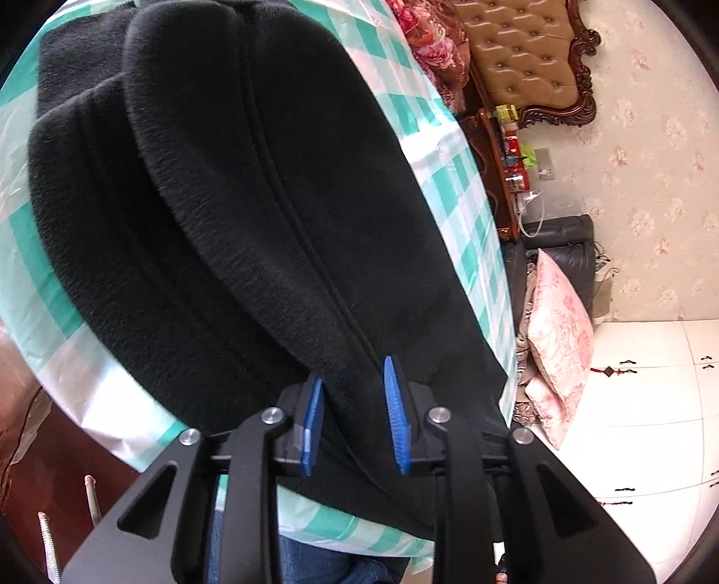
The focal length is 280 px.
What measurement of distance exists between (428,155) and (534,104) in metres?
1.170

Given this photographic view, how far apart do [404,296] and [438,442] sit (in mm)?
134

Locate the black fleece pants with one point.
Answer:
(252,215)

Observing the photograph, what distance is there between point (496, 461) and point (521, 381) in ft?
3.694

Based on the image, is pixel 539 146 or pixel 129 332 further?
pixel 539 146

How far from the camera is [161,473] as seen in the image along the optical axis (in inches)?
1.80

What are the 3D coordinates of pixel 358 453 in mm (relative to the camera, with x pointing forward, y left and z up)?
(151, 0, -98)

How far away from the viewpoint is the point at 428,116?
347 mm

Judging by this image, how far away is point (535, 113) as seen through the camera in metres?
0.894

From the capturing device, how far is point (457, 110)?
2.997 ft

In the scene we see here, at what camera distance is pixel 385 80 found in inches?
9.79

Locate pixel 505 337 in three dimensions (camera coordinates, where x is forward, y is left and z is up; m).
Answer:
(0.587, -0.351, -0.101)

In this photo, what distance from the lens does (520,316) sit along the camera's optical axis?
2.822 feet

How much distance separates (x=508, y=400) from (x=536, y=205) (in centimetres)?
105.7

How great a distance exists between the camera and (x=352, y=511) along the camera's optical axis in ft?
0.478

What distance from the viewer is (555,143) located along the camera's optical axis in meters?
0.976

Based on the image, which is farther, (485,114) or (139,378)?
(485,114)

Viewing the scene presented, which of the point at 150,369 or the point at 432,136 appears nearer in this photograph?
the point at 150,369
